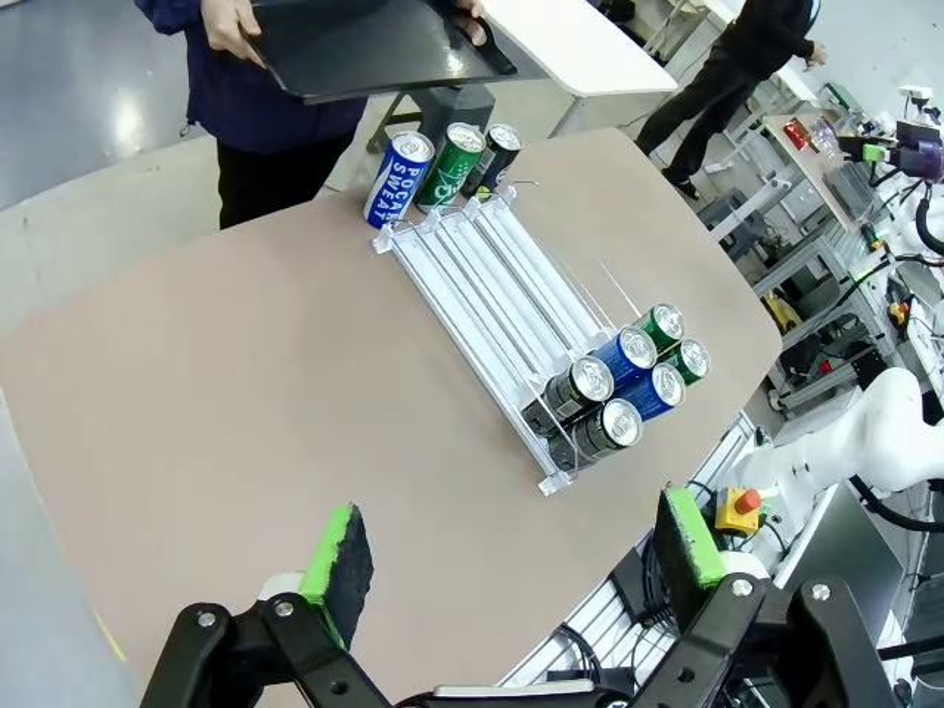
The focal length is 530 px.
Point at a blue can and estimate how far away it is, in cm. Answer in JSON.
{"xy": [407, 158], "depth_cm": 57.8}
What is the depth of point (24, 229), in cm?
124.8
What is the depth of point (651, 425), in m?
0.728
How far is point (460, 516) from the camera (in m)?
0.558
